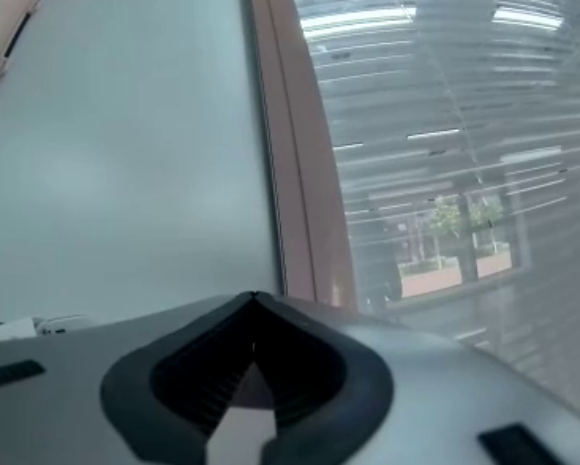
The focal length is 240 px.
what is distance of pixel [422, 306] to the camera
I need it in cm. No need to be exact.
26
Roughly how far is pixel [315, 46] from pixel [454, 222] in the actual scene, in cm? No need to be exact.
28
How far is pixel [307, 154] from pixel [474, 184], in cm? No need to be exact.
20
i need the depth for pixel [474, 184]
I need it in cm. No need to be exact.
25
Give me the depth of pixel [435, 201]. I need it in cm. No need to be exact.
25
How much distance separates the camera from pixel [307, 154], in cm? No need to be exact.
24
Measure pixel [422, 306] to pixel [435, 201], straight line. I need it in cm. No need to be exact.
11
please estimate depth for pixel [419, 238]
I need it in cm. No need to be exact.
25
